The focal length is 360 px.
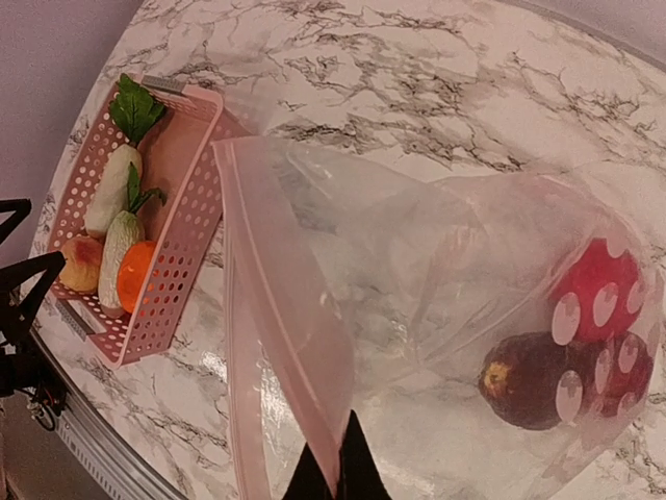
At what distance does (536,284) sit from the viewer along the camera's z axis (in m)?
0.275

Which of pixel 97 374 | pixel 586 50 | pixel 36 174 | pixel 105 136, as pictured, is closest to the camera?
pixel 586 50

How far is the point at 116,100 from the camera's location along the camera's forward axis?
379 mm

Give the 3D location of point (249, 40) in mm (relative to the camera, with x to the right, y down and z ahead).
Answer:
(-97, -267, 406)

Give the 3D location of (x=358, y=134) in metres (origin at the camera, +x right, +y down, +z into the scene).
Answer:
(0.034, -0.110, 0.342)

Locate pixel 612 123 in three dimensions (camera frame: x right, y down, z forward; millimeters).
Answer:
(283, -121, 259)

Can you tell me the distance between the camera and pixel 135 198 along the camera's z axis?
382 millimetres

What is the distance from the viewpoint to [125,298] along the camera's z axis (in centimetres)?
34.1

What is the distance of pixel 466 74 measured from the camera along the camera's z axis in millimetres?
313

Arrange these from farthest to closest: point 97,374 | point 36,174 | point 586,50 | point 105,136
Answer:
point 36,174, point 97,374, point 105,136, point 586,50

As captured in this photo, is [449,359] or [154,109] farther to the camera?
[154,109]

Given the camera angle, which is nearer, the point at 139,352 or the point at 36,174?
the point at 139,352

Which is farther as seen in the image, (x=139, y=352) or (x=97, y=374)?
(x=97, y=374)

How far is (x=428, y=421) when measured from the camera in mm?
288

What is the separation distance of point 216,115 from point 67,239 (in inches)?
11.35

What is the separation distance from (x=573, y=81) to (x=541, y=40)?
0.059 meters

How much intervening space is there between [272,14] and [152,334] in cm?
41.9

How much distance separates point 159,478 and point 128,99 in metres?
0.491

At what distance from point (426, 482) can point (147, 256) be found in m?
0.353

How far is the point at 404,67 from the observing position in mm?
335

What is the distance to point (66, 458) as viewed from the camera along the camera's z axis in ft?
1.463

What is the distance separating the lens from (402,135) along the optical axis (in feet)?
1.074

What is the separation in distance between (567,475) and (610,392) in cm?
8.9
